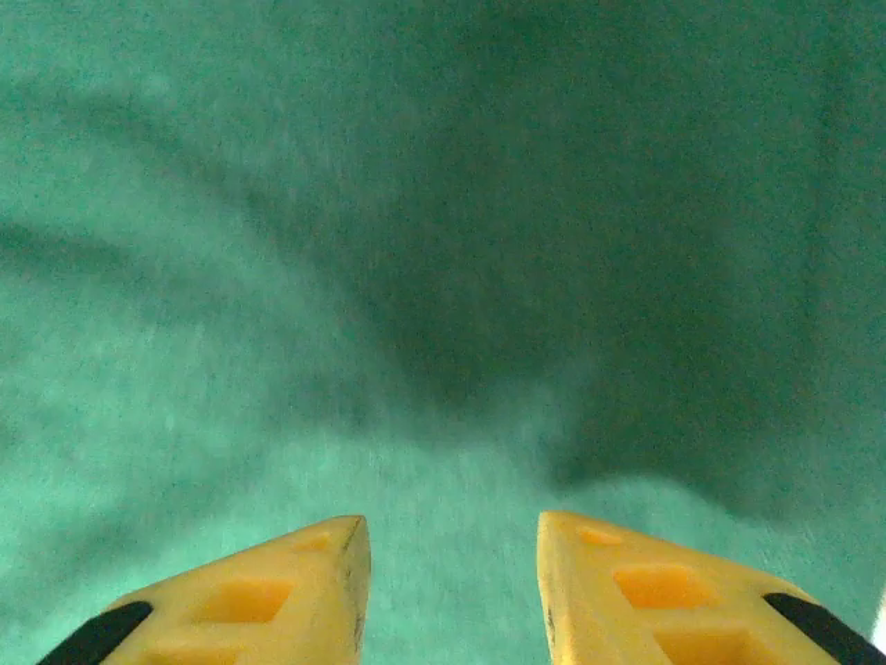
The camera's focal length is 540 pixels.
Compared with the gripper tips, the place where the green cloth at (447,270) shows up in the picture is higher.
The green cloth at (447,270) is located 46 mm from the end effector's fingertips.
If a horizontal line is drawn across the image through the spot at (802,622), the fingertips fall above it.
